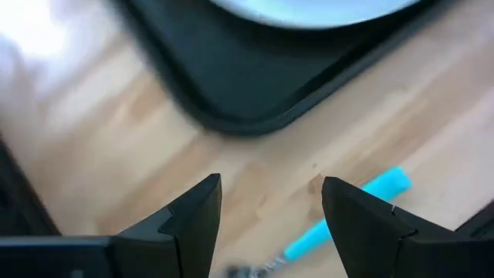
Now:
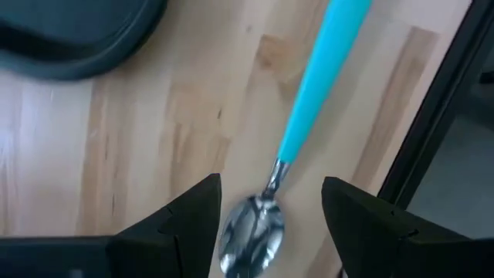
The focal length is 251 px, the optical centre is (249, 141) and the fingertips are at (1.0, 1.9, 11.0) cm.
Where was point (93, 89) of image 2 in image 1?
[193, 139]
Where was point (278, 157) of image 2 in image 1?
[284, 252]
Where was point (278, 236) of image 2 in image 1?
out of view
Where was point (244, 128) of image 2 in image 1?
[273, 218]
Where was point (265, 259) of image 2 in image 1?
out of view
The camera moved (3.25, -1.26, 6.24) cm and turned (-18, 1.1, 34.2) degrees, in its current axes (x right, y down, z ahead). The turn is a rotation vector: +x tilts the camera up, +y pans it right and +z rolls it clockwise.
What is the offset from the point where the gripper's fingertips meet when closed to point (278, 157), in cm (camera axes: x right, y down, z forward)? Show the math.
Same point in image 1: (284, 252)
Lens distortion: small
With the camera's turn undone = (284, 252) rotated by (18, -1.1, -34.2) degrees = (308, 137)
Parallax in x = 308 - 278 = 30 px
Pixels from centre = 308 - 249 = 59 px
Depth = (focal length * move right - pixels from centre * move ahead) / parallax = (251 * 3.25 - 59 * 6.24) / 30 = (815.75 - 368.16) / 30 = 447.59 / 30 = 14.9 cm
Right of the camera = (x - centre x) * depth / focal length = (278 - 249) * 14.9 / 251 = 1.7 cm
Down from the camera = (y - centre y) * depth / focal length = (157 - 141) * 14.9 / 251 = 0.9 cm
Offset = (right, down, depth) - fingertips = (1.7, 0.9, 14.9) - (1.0, 1.9, 11.0) = (0.7, -1.0, 3.9) cm
Between the fingers? no
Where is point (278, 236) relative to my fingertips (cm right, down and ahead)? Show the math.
Same point in image 1: out of view, so can't triangulate
Estimated depth ≈ 15.9 cm
Right of the camera = (x - centre x) * depth / focal length = (278 - 249) * 15.9 / 251 = 1.8 cm
Down from the camera = (y - centre y) * depth / focal length = (236 - 141) * 15.9 / 251 = 6.0 cm
Offset = (right, down, depth) - fingertips = (1.8, 6.0, 15.9) - (1.0, 1.9, 11.0) = (0.8, 4.1, 4.9) cm
Between the fingers? no
